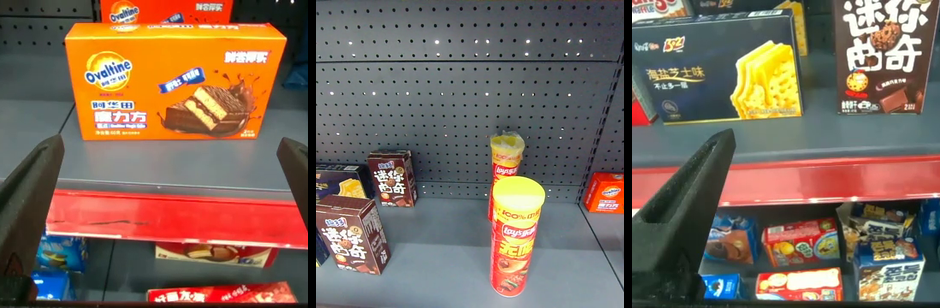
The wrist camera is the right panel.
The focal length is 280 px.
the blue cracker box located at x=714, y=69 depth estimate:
0.292 m
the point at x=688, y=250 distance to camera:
0.086 m
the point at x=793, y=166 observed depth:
0.263 m
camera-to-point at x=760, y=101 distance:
0.311 m
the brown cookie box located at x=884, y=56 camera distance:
0.260 m
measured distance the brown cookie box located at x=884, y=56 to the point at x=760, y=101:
0.136 m
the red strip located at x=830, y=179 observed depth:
0.260 m
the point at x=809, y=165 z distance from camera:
0.260 m
